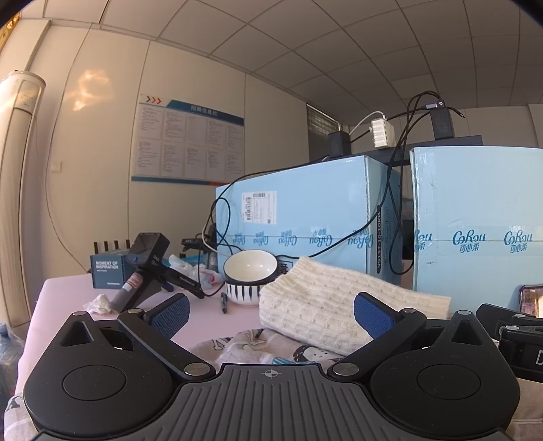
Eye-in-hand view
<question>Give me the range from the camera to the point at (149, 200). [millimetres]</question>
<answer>Roughly 1822 mm.</answer>
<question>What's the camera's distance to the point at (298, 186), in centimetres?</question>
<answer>I'd estimate 49.3 cm.</answer>
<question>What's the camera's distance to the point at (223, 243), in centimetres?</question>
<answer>It's about 68.8 cm away.</answer>
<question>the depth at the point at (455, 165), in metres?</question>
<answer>It's about 0.286 m away.</answer>
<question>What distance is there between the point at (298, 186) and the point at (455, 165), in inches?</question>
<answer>About 11.7 in.</answer>
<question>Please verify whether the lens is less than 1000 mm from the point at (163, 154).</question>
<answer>No.</answer>
